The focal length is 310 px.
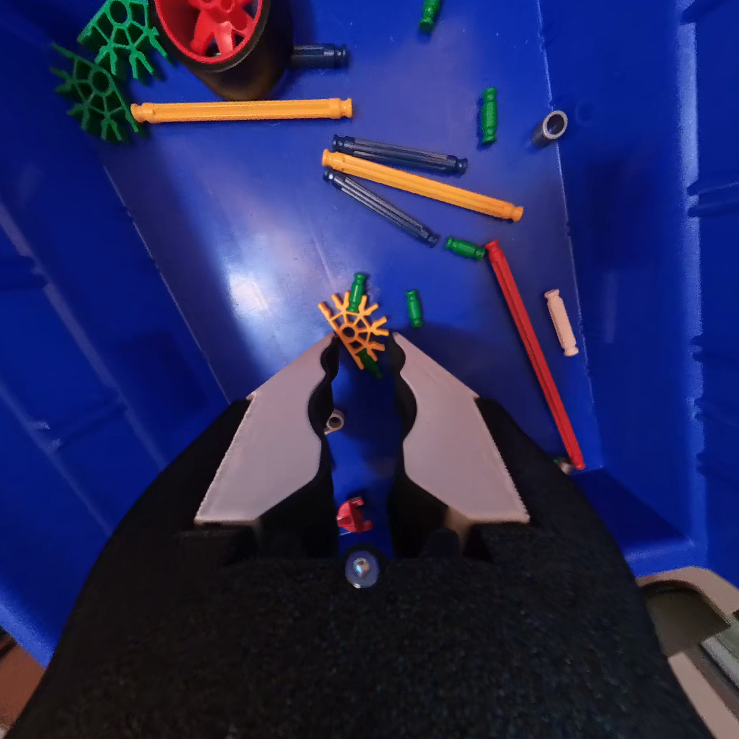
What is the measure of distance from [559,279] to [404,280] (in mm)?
72

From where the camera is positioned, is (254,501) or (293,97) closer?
(254,501)

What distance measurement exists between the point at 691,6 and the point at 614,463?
0.169 m

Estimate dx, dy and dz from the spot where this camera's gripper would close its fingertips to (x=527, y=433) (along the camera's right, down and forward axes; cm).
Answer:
(8.6, 5.1, 1.8)

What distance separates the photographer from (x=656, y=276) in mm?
106

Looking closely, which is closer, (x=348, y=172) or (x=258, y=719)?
(x=258, y=719)

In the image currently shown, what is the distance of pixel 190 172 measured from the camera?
5.24 inches

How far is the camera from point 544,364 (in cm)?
15.0

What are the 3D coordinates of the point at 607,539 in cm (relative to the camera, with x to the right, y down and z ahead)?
(4.5, 3.2, 5.9)

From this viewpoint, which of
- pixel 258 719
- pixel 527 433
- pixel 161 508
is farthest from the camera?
pixel 527 433

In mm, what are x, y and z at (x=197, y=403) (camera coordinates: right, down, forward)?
(-81, 16, 146)

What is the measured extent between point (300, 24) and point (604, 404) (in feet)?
0.683

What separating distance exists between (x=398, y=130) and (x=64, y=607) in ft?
0.628

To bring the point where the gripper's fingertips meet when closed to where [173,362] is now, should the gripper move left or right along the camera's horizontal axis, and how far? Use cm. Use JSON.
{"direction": "left", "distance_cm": 8.9}

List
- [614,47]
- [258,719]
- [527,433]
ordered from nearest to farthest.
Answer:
[258,719] → [614,47] → [527,433]

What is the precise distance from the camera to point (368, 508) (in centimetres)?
18.6

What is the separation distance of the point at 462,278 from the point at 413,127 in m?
0.065

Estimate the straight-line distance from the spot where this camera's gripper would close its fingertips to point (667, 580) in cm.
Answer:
25.3

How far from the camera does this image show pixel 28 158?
104mm

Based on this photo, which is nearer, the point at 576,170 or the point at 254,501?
the point at 254,501

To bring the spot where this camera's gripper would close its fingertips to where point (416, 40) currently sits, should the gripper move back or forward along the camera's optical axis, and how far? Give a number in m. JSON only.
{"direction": "back", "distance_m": 0.034}

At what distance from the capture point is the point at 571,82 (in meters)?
0.113

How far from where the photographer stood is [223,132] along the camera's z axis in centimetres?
12.9

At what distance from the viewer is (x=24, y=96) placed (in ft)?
0.352

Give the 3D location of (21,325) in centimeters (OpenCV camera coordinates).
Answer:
(-10.2, -1.3, 9.0)

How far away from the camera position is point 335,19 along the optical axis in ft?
0.382

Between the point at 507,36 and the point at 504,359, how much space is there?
12.8 centimetres
